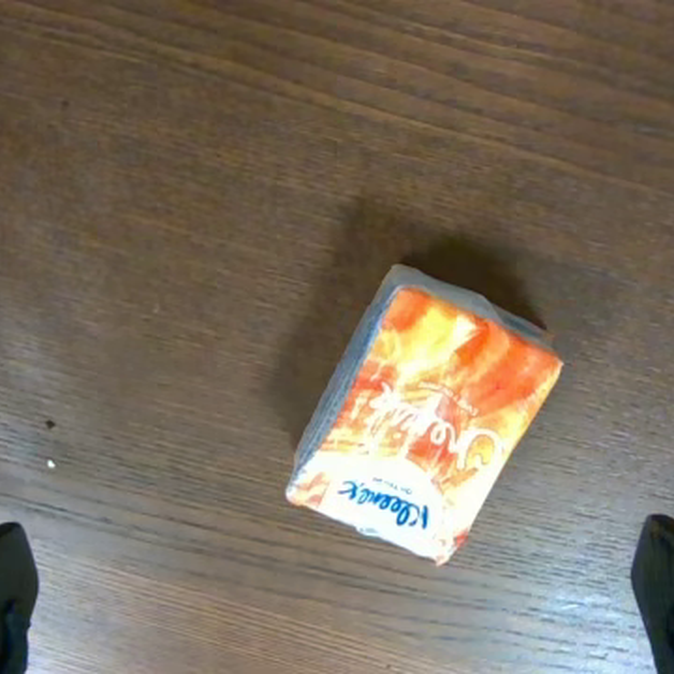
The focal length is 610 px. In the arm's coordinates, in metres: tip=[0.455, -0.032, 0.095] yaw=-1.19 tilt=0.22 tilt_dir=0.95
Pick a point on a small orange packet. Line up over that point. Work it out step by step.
Small orange packet: at (442, 380)
Where the gripper would land: (368, 386)
Gap right in the image ~ 0.020 m
Gap up in the image ~ 0.002 m
Image right, in the arm's axes = (cos(yaw), sin(yaw)) = (cos(-1.19), sin(-1.19)) = (0.372, -0.928)
Image up, in the arm's axes = (-sin(yaw), cos(yaw)) = (0.928, 0.372)
Move = gap right * image right + gap up * image up = 0.020 * (0.372, -0.928) + 0.002 * (0.928, 0.372) = (0.009, -0.018) m
New position = tip + move = (0.455, -0.032) + (0.009, -0.018) = (0.464, -0.050) m
Distance to move = sqrt(0.009**2 + (-0.018)**2) = 0.02012 m
Lined up to begin with (within 0.02 m)? 0.02012 >= 0.02, so no
